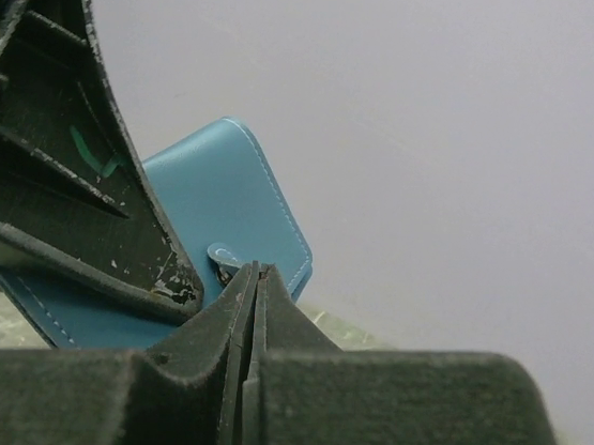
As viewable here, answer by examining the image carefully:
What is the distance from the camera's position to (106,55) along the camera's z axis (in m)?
0.66

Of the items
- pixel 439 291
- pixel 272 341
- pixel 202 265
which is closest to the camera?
pixel 272 341

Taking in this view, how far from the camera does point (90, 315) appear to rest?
12.2 cm

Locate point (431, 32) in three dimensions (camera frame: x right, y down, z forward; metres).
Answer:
(0.171, -0.242, 0.592)

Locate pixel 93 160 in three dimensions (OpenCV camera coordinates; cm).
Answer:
(-5.7, -1.7, 12.7)

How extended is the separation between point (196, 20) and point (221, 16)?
0.04m

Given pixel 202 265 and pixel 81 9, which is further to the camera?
pixel 202 265

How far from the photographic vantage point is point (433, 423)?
1.21 inches

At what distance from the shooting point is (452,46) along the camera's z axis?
1.955 ft

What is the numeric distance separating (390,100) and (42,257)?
585 mm

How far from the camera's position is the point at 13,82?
0.12m

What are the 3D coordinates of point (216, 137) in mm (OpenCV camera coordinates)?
(-30, -32, 171)

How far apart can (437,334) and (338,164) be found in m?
0.33

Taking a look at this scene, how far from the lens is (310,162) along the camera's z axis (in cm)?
68.0

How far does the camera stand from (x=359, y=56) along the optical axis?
0.61 meters

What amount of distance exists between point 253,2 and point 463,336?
0.60 m

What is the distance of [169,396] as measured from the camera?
43 millimetres

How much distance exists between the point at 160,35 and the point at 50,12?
564 millimetres

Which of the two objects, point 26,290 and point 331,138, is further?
point 331,138

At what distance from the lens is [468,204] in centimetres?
67.4

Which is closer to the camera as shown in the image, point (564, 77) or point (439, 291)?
point (564, 77)

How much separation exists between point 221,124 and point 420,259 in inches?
23.28

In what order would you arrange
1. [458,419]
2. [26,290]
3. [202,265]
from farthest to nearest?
[202,265], [26,290], [458,419]
